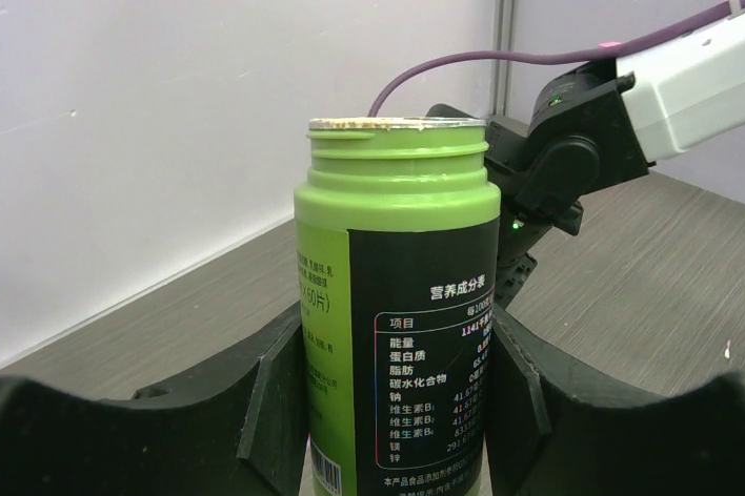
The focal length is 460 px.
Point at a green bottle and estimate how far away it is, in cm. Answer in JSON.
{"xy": [396, 199], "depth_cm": 9.1}
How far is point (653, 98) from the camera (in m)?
0.242
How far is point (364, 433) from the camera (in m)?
0.105
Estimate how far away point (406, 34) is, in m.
0.727
